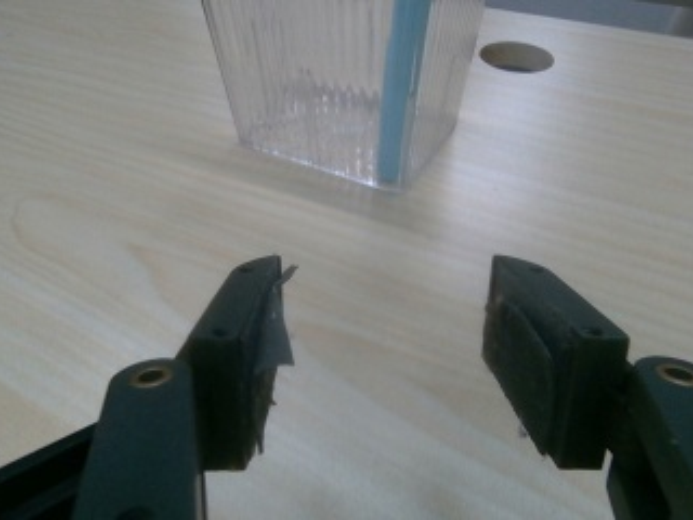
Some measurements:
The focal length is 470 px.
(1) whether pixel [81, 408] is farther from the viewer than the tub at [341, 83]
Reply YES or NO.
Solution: NO.
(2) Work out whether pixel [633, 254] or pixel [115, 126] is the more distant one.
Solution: Pixel [115, 126].
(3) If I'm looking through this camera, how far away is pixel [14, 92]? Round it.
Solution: Around 12 inches.
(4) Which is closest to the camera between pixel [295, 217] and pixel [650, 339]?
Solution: Pixel [650, 339].
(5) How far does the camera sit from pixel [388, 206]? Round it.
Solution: Around 8 inches.
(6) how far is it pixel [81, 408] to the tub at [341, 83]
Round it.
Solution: Around 6 inches.
